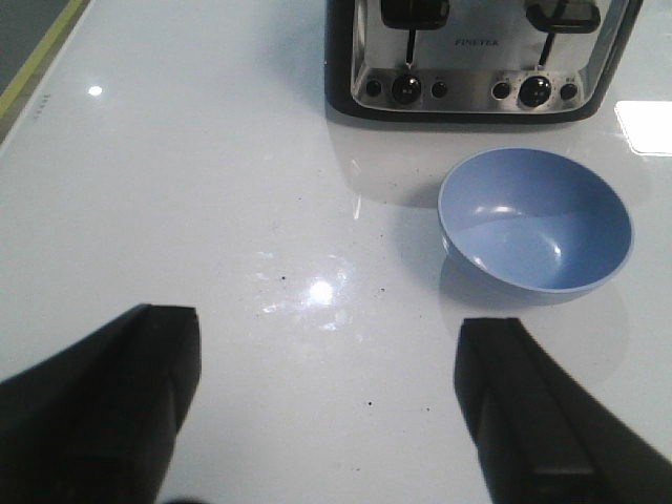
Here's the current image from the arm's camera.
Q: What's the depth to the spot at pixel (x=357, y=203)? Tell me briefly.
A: The spot at pixel (x=357, y=203) sits 448mm from the camera.
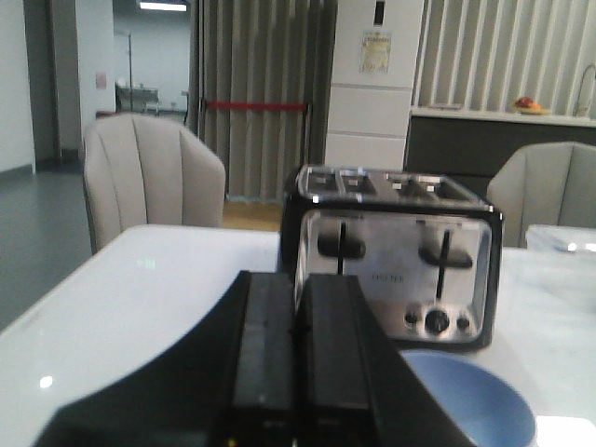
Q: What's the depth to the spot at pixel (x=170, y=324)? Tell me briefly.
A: The spot at pixel (x=170, y=324) sits 564mm from the camera.
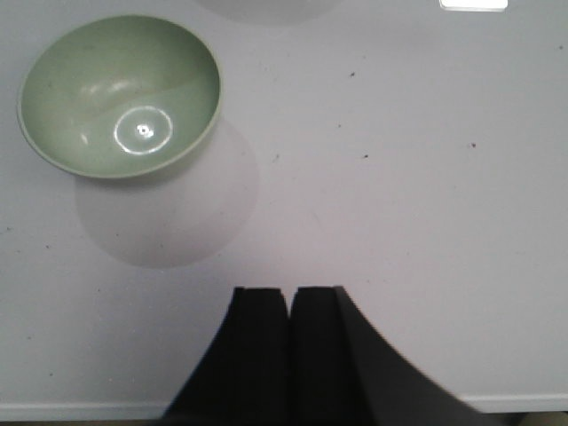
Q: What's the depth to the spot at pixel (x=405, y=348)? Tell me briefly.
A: The spot at pixel (x=405, y=348) sits 296mm from the camera.
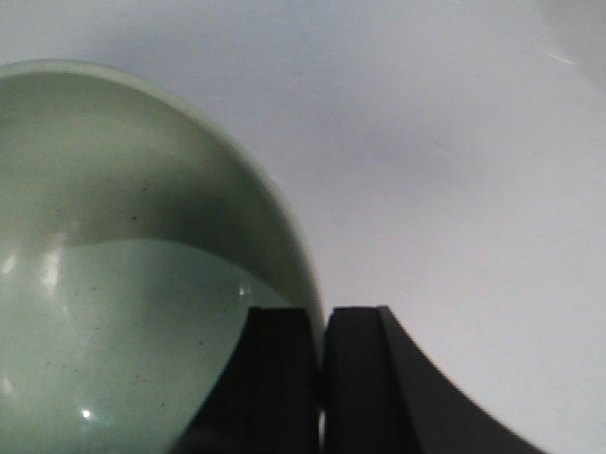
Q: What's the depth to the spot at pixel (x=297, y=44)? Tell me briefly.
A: The spot at pixel (x=297, y=44) sits 267mm from the camera.
